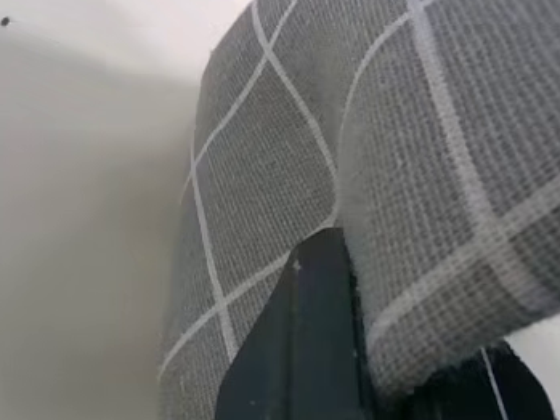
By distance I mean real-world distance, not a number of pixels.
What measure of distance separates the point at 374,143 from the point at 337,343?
0.026 m

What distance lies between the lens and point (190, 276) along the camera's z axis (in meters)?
0.125

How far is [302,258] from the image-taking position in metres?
0.073

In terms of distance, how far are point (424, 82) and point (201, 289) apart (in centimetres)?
6.2

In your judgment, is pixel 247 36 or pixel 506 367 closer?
pixel 506 367

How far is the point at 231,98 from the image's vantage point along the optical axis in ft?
0.437

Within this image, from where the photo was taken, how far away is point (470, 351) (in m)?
0.061

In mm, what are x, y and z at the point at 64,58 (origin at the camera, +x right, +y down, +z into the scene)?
(-66, -46, 196)

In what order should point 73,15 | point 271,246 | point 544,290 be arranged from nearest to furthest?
point 544,290 < point 271,246 < point 73,15

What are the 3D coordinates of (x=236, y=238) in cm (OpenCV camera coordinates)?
(-0.8, 0.5, 11.7)

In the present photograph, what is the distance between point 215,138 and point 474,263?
8.3cm

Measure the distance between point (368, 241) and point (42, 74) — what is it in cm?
14.7

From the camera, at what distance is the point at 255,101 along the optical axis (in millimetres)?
127

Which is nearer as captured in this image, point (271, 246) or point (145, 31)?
point (271, 246)

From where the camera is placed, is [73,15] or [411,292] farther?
[73,15]

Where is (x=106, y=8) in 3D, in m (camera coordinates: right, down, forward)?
(-0.060, -0.070, 0.221)

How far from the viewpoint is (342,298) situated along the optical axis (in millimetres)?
66

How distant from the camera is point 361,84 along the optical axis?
3.40 inches

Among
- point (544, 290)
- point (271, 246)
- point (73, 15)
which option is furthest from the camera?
point (73, 15)

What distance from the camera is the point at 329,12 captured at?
0.108 meters

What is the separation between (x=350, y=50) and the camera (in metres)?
0.095

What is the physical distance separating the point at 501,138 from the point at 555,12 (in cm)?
1.7

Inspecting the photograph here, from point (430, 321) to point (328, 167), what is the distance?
0.049 meters
